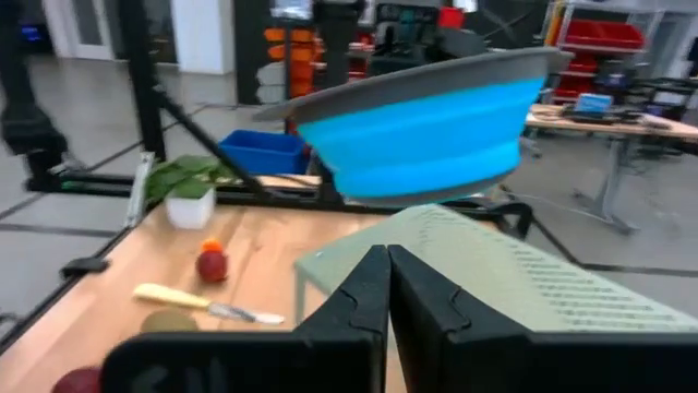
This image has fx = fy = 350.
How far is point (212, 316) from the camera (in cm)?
47.6
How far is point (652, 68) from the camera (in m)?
4.57
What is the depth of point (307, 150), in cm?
247.7
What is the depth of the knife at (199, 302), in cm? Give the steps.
True size ≈ 21.5 cm
Endpoints: (135, 288), (282, 322)
Size in pixels = √((282 - 135)² + (322 - 288)²) = 151 px
Distance = focal length · true size / size in pixels = 350 · 21.5 / 151 = 49.8 cm
